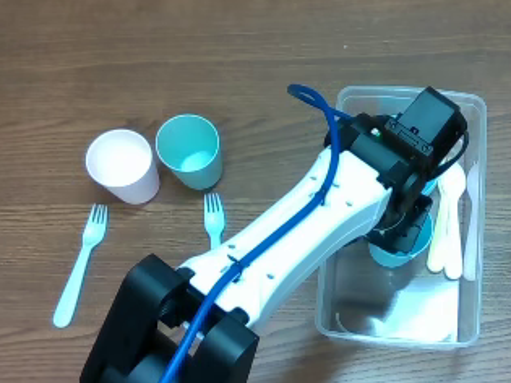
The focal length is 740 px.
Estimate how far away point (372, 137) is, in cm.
59.4
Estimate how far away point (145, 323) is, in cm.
46.0
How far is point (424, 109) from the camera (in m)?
0.663
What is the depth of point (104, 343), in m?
0.477
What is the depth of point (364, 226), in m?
0.579
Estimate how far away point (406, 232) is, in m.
0.765
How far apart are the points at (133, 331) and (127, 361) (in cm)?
2.2
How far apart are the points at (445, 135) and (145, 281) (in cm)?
32.8
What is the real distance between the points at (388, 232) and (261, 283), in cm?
29.8
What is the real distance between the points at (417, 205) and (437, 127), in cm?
13.2
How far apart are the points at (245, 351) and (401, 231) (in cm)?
34.7
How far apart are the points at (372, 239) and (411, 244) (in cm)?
4.0
